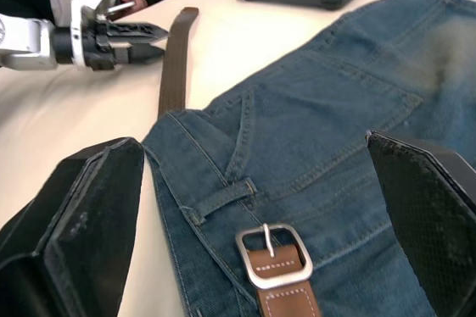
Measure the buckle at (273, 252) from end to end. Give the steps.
Physical size ≈ 4.0 cm
Edges: (264, 224), (284, 285)
Size in pixels = sqrt((284 - 264)^2 + (285 - 224)^2) = 64 px
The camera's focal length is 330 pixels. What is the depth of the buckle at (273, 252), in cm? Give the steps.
Depth = focal length * physical size / size in pixels = 330 * 4.0 / 64 = 20.6 cm
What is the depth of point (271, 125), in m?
0.326
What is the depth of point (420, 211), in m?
0.074
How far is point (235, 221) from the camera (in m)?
0.239
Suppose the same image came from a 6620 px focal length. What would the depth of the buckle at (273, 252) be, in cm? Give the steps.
Depth = focal length * physical size / size in pixels = 6620 * 4.0 / 64 = 413.8 cm
